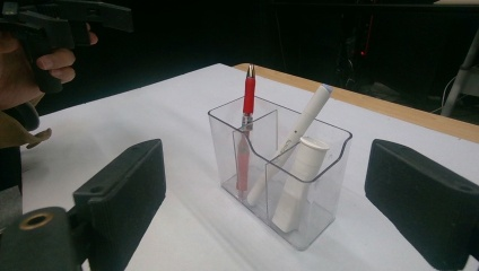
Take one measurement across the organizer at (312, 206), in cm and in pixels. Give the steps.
Real span ≈ 13.2 cm
Edge pixels: (214, 149), (339, 196)
Span in pixels = √((339 − 214)² + (196 − 149)²) = 134 px
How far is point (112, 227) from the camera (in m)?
0.06
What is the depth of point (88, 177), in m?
0.33
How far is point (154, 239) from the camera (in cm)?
24.4
